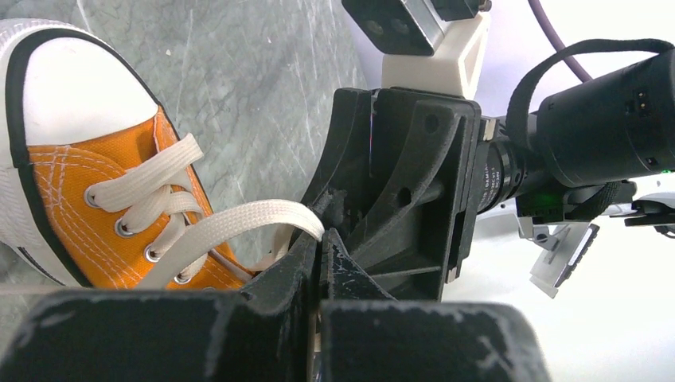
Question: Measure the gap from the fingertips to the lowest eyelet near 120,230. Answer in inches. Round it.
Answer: 3 inches

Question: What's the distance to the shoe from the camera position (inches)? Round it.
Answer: 5 inches

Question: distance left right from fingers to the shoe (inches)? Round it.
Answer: 3 inches to the left

